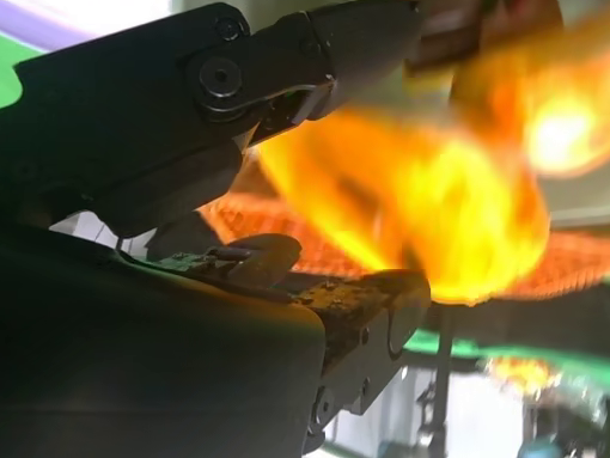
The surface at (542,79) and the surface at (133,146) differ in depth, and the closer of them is the surface at (133,146).
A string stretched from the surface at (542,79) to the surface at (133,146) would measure 137 mm.
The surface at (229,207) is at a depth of 327 mm.
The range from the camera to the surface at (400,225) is 167 mm.
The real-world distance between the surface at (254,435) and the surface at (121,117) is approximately 54 mm.
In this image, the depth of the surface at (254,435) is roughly 71 mm.
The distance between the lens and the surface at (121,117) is 76 mm.
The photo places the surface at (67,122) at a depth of 72 mm.
